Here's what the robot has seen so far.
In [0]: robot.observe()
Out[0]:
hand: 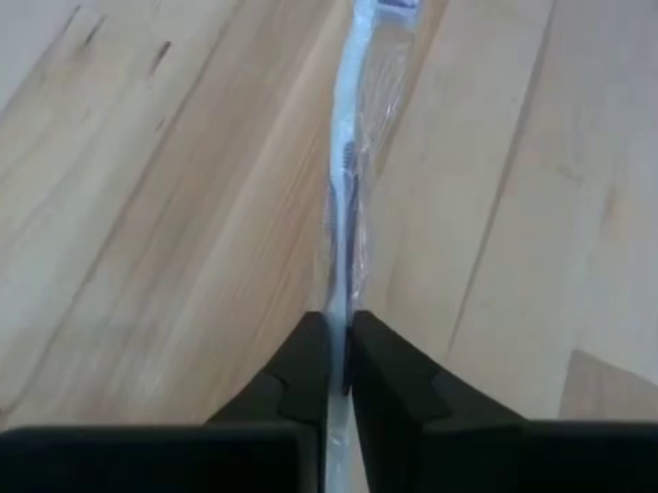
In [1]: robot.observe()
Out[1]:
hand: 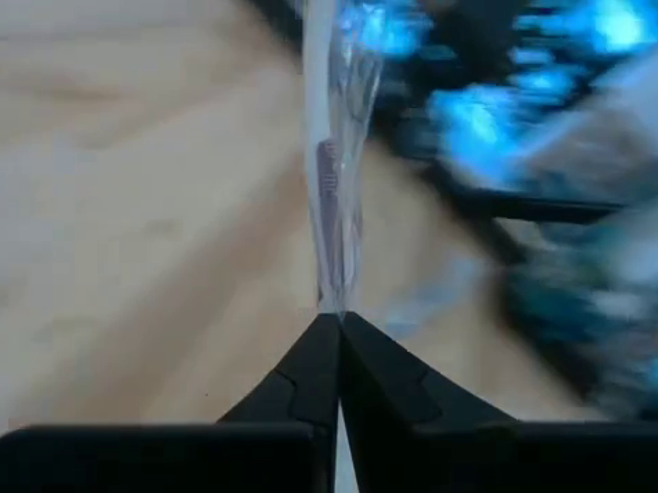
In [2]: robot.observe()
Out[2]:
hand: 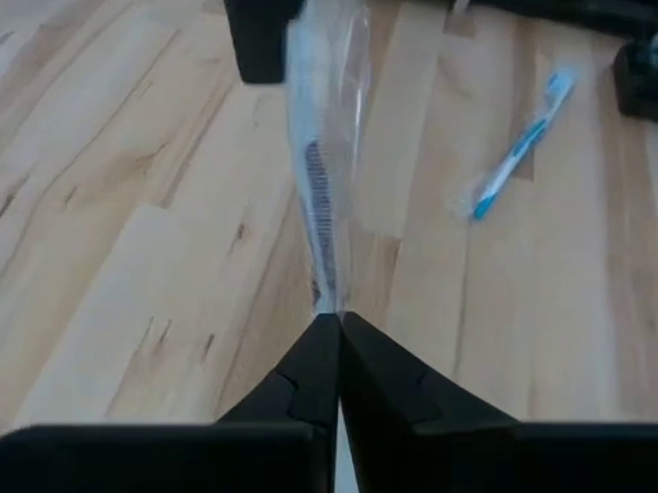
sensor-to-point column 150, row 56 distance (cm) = 36.6
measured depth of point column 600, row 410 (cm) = 26.0
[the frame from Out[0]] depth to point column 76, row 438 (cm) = 3.3
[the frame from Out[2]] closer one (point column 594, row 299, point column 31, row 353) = point column 31, row 353
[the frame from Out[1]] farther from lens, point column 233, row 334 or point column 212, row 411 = point column 233, row 334
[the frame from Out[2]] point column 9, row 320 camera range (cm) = 24.2
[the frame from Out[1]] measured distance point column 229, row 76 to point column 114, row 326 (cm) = 24.2
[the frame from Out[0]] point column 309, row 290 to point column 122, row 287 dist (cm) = 6.1
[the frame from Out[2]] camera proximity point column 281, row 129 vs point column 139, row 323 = point column 139, row 323
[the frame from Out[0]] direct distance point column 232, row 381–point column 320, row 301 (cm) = 3.9
